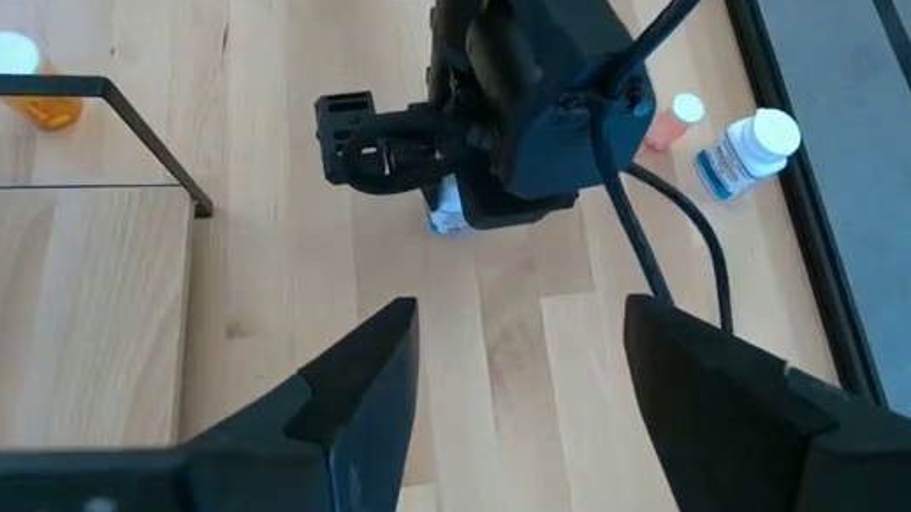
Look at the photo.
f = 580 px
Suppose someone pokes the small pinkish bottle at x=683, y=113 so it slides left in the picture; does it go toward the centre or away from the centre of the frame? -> toward the centre
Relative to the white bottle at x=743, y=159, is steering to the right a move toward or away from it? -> toward
